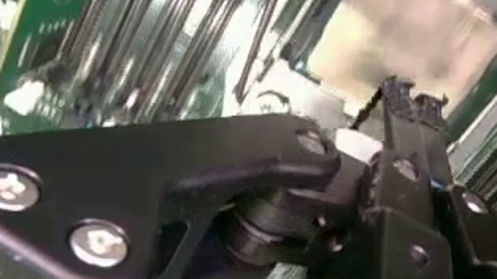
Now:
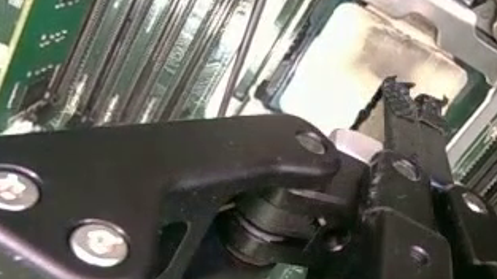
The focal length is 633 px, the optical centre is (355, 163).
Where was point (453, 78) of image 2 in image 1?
[490, 39]
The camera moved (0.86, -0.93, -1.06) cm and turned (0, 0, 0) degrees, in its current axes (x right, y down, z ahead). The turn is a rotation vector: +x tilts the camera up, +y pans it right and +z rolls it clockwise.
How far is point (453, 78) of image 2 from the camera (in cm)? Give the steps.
Match in image 1: (490, 39)
Lens distortion: small
With the camera's turn undone = (490, 39) rotated by (0, 0, 0) degrees = (490, 39)
Disparity in y = 39 - 78 = -39 px
Pixels from centre = 39 - 163 = -124 px
Depth = (focal length * move down - pixels from centre * move ahead) / disparity = (633 * (-0.93) - (-124) * (-1.06)) / (-39) = (-588.69 - 131.44) / (-39) = -720.13 / (-39) = 18.5 cm
